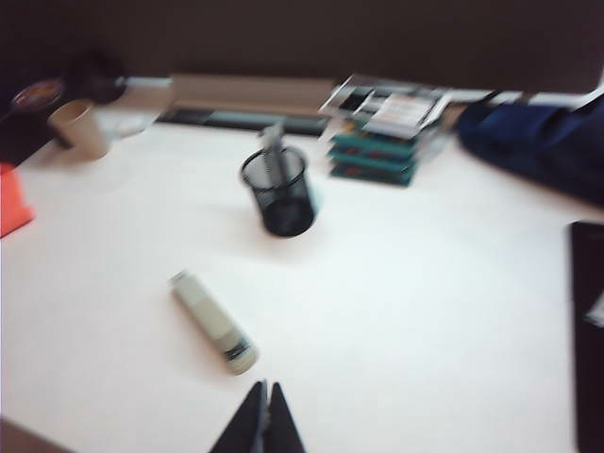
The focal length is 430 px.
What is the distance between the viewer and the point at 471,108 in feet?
2.26

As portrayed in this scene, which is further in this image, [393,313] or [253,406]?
[393,313]

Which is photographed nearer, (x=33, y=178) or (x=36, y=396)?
(x=36, y=396)

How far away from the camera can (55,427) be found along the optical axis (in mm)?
481

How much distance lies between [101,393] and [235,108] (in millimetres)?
583

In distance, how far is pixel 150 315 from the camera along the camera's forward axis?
561 mm

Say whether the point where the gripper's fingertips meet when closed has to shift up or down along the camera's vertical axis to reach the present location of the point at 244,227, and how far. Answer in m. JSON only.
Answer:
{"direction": "up", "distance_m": 0.033}

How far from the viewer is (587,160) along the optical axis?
0.52 m

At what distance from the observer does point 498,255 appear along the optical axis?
529 mm

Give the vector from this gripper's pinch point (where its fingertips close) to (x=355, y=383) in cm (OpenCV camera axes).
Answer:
(5.9, 13.0, 35.8)

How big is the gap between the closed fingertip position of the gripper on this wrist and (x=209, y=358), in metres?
0.44

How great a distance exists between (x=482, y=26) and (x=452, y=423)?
556 millimetres

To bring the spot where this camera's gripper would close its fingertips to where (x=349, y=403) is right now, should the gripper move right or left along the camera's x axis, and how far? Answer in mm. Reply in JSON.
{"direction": "right", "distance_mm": 52}

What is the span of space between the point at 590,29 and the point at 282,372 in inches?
24.46

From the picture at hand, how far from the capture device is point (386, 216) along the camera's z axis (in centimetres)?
60.4

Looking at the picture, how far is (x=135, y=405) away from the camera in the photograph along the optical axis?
48.1 centimetres

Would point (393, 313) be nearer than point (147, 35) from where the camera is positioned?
Yes

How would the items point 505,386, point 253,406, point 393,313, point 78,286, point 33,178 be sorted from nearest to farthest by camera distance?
point 253,406 < point 505,386 < point 393,313 < point 78,286 < point 33,178

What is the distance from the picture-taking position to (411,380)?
445mm

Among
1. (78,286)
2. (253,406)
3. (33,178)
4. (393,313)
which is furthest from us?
(33,178)

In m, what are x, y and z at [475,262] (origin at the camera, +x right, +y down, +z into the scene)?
(0.205, 0.046, 0.527)

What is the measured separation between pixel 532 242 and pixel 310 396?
32.8 cm

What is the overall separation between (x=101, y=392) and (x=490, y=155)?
0.60 metres

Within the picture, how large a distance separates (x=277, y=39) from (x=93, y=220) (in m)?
0.45

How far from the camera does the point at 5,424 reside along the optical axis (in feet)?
1.62

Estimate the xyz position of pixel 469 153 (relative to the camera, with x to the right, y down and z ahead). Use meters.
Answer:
(0.250, -0.111, 0.664)

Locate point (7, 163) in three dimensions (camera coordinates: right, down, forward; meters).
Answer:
(-0.597, -0.122, 0.855)
